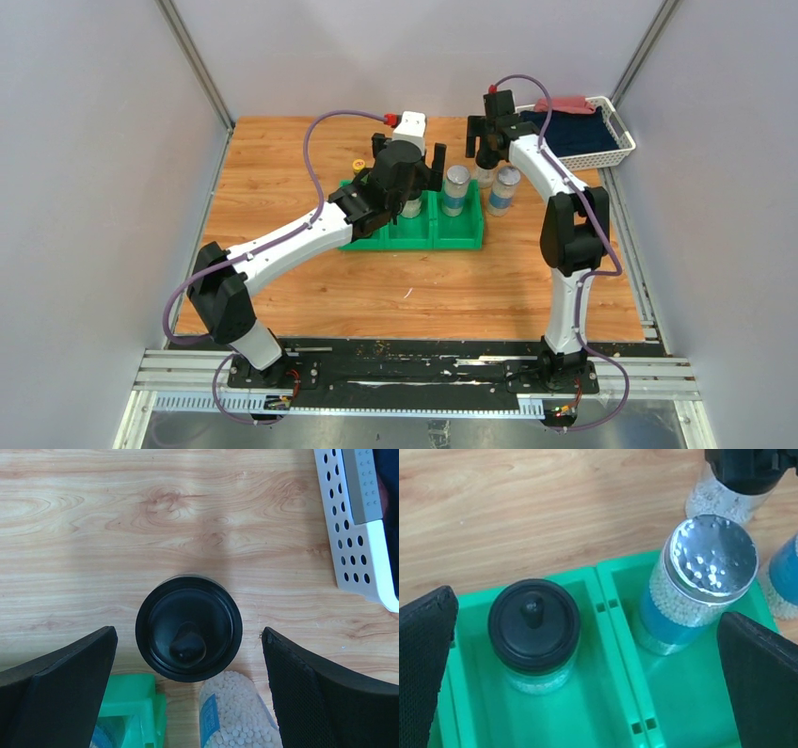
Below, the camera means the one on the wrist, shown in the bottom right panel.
**Question:** Would a ruler show the black knob lid near (533, 628) as wider than 5 inches?
**Answer:** Nope.

**Question:** Range to the silver-lidded shaker near (703, 577)? In inches, please. Number only.
**Answer:** 11.0

**Question:** Report the depth value at the black knob lid near (533, 628). In inches, please. Number only.
**Answer:** 11.6

